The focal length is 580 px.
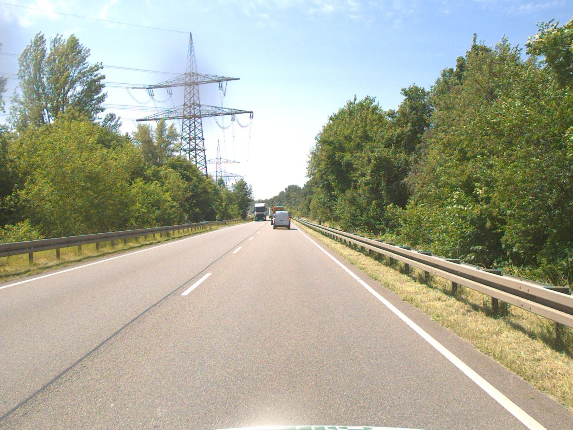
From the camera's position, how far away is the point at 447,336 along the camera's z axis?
7.35m

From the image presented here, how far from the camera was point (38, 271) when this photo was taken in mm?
14640

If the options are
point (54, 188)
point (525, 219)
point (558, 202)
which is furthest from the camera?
point (54, 188)

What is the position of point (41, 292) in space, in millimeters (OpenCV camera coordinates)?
(-4709, 1424, 11204)

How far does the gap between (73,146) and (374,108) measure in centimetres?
4162

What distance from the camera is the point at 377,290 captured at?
1163 cm

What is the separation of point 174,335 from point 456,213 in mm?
12847

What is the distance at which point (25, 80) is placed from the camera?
57.1 metres

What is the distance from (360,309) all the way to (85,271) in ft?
28.8

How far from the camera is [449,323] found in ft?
26.6

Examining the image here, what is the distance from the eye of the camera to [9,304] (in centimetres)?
980

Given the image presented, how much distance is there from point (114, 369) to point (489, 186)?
15081 millimetres

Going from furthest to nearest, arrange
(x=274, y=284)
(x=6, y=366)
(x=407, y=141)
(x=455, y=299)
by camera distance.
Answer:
(x=407, y=141), (x=274, y=284), (x=455, y=299), (x=6, y=366)

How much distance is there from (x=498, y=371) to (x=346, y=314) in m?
3.46

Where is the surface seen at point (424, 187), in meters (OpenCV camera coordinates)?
(6.63, -1.26, 27.72)

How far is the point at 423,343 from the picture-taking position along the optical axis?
6.94 m

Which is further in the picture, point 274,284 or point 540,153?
point 540,153

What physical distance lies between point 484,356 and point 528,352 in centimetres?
46

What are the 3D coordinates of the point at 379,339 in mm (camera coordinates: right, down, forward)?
(1153, 1473, 7154)

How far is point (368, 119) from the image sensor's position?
5440cm

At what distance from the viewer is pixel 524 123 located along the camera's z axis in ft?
44.8

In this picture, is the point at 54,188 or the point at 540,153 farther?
the point at 54,188
